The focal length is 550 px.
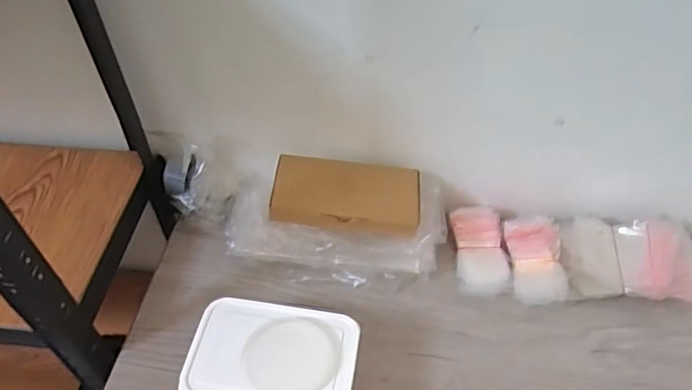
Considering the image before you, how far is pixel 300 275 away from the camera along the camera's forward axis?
2.566 feet

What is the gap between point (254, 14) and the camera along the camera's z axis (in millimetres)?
648

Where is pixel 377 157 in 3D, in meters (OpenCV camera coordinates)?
(0.047, -0.055, 0.806)

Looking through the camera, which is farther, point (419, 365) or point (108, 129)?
point (108, 129)

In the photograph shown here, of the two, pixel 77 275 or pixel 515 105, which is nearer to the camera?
pixel 77 275

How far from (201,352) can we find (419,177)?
1.195 ft

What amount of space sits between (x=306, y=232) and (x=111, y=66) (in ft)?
1.09

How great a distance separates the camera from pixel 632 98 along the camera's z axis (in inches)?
31.91

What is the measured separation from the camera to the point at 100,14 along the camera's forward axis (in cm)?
65.0

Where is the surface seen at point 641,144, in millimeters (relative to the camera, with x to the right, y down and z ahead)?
(431, -73, 795)

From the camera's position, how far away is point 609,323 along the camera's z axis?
735 millimetres

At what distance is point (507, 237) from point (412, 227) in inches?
6.26

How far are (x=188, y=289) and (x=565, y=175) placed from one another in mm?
583

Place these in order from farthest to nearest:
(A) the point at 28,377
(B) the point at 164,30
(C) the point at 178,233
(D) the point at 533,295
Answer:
1. (A) the point at 28,377
2. (C) the point at 178,233
3. (D) the point at 533,295
4. (B) the point at 164,30

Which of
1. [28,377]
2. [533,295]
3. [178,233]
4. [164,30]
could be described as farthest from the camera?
[28,377]

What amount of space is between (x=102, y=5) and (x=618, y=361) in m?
0.78

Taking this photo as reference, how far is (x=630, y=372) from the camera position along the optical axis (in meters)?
0.70

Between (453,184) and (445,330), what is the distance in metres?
0.22

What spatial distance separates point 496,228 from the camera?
801mm

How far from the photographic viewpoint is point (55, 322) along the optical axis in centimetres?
63.8

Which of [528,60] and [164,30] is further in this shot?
[528,60]

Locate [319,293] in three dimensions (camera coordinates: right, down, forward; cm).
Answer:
(-3.7, 13.7, 76.2)

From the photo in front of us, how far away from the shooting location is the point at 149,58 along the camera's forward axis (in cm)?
71.2
